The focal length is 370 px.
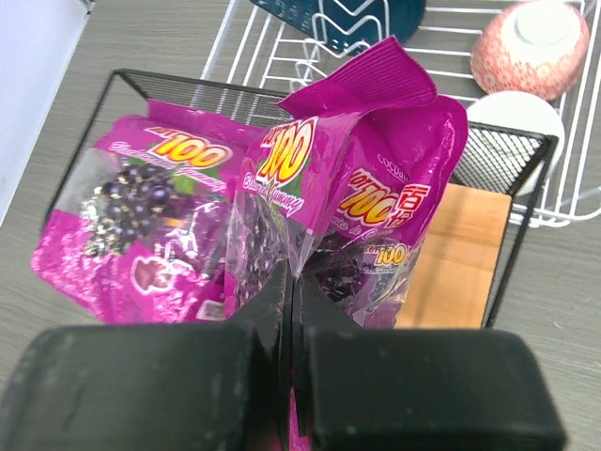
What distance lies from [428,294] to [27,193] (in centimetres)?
67.4

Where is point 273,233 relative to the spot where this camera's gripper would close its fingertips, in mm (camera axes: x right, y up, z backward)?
(-9, 14, -8)

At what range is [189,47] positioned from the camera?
59.4 centimetres

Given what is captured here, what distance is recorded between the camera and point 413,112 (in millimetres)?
136

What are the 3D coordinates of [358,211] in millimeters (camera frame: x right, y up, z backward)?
(22, 5, -142)

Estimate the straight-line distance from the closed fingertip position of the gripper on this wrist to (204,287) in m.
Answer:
0.096

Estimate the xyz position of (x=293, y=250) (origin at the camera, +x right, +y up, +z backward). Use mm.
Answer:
(-3, -10, -139)

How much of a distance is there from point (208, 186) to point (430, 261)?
15.7 cm

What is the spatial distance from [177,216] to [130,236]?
0.036 metres

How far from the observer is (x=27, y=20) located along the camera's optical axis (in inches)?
25.84

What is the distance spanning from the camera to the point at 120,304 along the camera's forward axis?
0.245 meters

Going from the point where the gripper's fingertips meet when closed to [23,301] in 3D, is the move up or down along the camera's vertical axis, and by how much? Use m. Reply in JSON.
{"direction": "down", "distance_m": 0.100}

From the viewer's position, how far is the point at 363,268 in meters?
0.145

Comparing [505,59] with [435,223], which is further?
[505,59]

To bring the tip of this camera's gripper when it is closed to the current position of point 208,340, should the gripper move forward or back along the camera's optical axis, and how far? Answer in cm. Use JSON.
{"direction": "back", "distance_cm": 11.0}

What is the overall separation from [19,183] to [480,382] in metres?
0.790

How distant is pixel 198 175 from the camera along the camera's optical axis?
0.768 feet

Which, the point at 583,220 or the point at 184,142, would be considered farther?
the point at 583,220

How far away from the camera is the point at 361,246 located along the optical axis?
144 mm

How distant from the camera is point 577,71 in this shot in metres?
0.375

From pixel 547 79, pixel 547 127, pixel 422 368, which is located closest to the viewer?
pixel 422 368

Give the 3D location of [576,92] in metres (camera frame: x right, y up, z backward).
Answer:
(0.309, 0.149, -0.410)

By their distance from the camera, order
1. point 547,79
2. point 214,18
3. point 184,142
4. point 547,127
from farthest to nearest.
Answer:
1. point 214,18
2. point 547,79
3. point 547,127
4. point 184,142

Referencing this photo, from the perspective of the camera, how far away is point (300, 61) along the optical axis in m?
0.506

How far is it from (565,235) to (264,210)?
14.21 inches

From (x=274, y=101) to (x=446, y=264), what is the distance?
0.522 feet

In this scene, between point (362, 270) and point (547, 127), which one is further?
point (547, 127)
